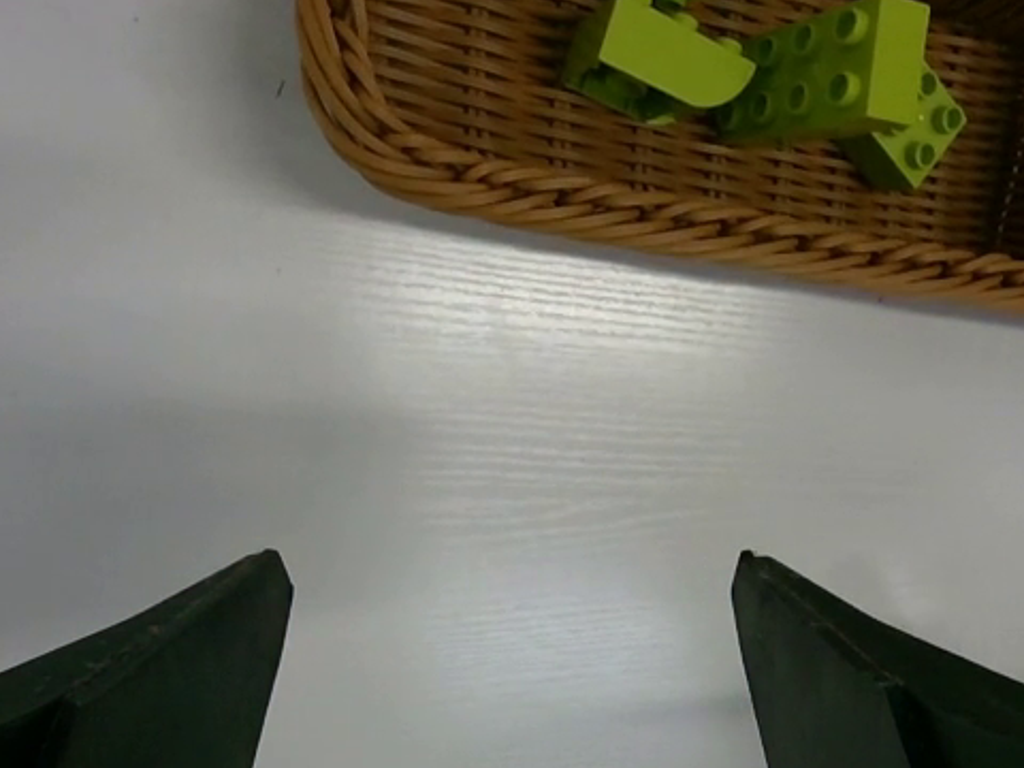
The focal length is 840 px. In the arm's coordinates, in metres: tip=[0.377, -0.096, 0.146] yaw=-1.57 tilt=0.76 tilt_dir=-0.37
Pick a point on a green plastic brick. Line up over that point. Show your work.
Green plastic brick: at (839, 73)
Where the gripper would land: (389, 457)
Error right in the picture ≈ 0.117 m
Error up in the picture ≈ 0.111 m
Picture right, in the arm's axes = (cos(yaw), sin(yaw)) = (cos(-1.57), sin(-1.57)) = (0.001, -1.000)
Picture up, in the arm's axes = (-sin(yaw), cos(yaw)) = (1.000, 0.001)
Move = error right * picture right + error up * picture up = 0.117 * (0.001, -1.000) + 0.111 * (1.000, 0.001) = (0.111, -0.117) m
Target = tip + move = (0.377, -0.096) + (0.111, -0.117) = (0.488, -0.213) m
Length of the move = sqrt(0.111^2 + (-0.117)^2) = 0.161 m
Lined up already (within 0.02 m)? 0.161 >= 0.02, so no
